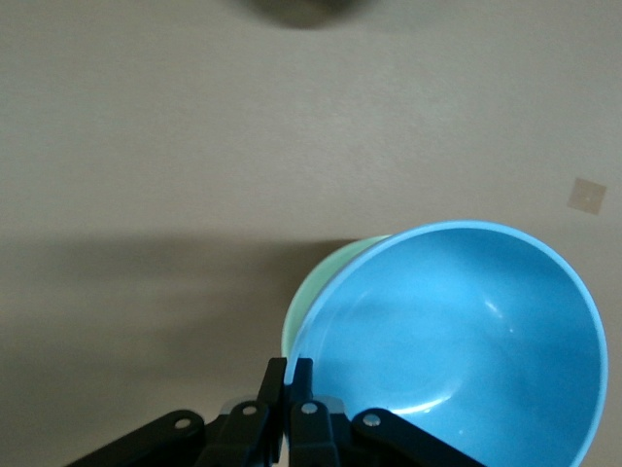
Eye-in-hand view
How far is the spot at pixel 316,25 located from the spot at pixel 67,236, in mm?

Approximately 219 mm.

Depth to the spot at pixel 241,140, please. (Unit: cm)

The depth is 25.6 cm.

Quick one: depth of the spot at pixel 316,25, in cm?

25.2 cm from the camera.

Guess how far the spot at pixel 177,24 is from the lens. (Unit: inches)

I'd say 9.5 in.

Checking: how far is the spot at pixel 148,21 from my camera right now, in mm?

I'd estimate 238 mm.

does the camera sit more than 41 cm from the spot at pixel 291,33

nope

